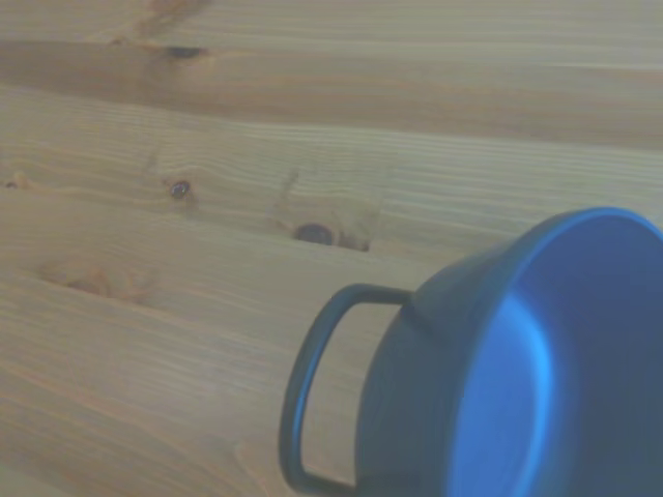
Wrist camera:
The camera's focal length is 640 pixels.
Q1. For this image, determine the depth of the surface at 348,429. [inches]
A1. 10.2 in

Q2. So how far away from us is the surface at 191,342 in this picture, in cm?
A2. 29.4 cm

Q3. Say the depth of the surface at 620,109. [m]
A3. 0.253 m

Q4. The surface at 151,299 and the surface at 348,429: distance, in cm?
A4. 11.7 cm

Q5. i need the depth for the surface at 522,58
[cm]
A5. 27.3 cm

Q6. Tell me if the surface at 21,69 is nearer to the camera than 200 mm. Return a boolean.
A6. false

